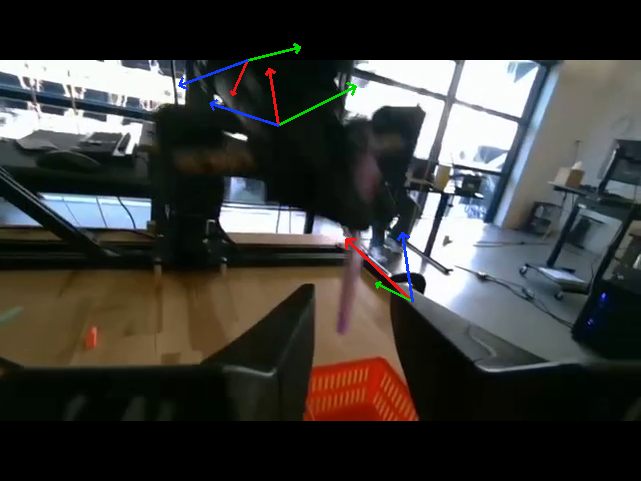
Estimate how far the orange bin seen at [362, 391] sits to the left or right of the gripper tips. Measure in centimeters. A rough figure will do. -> Right: 3 cm
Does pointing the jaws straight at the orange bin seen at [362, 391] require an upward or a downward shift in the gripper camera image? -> Down
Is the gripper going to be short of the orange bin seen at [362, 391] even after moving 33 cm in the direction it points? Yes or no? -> No
